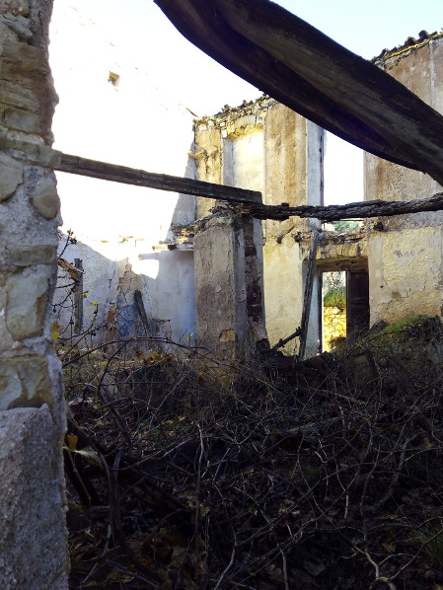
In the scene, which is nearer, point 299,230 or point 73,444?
point 73,444

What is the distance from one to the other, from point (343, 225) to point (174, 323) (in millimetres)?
22194

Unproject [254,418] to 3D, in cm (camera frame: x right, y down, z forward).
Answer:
(24, 92, 384)

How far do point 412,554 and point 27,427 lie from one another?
79.7 inches

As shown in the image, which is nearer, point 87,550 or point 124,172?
point 87,550

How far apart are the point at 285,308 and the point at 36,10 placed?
32.4 ft

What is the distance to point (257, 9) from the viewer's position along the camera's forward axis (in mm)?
1561

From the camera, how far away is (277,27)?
5.21 feet

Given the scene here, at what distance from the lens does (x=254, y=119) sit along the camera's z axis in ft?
40.5

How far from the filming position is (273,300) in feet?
37.3

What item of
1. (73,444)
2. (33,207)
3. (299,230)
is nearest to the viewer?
(33,207)

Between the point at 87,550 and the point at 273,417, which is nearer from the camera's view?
the point at 87,550

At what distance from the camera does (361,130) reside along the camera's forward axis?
178 cm

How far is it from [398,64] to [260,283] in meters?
5.20

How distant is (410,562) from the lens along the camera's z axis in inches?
93.4

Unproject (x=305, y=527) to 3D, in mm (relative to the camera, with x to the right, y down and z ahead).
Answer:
(423, 1171, 2603)

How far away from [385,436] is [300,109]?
2294 mm

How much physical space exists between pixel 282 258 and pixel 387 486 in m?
8.37

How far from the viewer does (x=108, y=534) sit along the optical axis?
89.0 inches

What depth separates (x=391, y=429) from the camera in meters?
3.87

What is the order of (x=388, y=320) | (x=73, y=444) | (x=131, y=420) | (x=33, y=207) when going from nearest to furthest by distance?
1. (x=33, y=207)
2. (x=73, y=444)
3. (x=131, y=420)
4. (x=388, y=320)

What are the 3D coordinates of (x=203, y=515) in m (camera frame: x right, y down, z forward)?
(-0.09, 1.10, 2.58)

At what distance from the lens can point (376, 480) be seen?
3.28 metres
